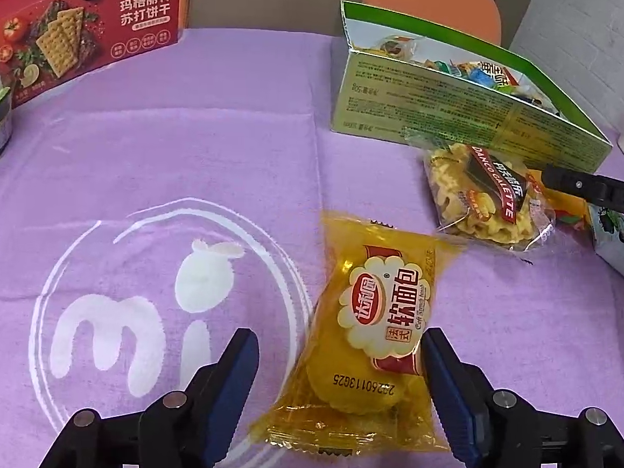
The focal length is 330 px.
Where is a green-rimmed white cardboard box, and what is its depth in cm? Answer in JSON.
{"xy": [386, 98], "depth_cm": 21.8}
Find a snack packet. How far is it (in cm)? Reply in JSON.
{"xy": [353, 394], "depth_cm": 10.8}
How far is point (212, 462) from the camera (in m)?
0.063
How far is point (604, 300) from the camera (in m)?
0.199
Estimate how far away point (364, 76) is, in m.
0.204
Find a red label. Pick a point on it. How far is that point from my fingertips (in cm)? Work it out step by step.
Where the fingertips would meet: at (339, 335), depth: about 13.1 cm
Red label: at (369, 292), depth: about 11.8 cm
Forward = object depth - fingertip depth = 11.8 - 13.1 = -1.3 cm
Right of the fingertips: about 1.1 cm
Down from the fingertips: about -1.9 cm
Distance = sqrt(forward^2 + right^2 + down^2) = sqrt((-1.3)^2 + 1.1^2 + (-1.9)^2) = 2.6 cm
